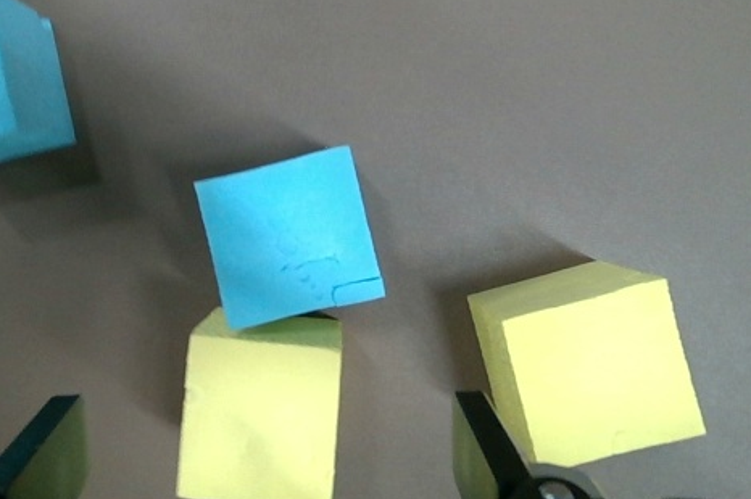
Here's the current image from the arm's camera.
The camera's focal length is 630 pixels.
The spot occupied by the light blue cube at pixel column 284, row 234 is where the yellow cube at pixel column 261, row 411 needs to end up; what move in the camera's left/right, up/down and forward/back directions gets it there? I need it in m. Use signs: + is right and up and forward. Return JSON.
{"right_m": 0.008, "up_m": 0.067, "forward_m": 0.002}
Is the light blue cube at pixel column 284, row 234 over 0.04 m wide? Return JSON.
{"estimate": true}
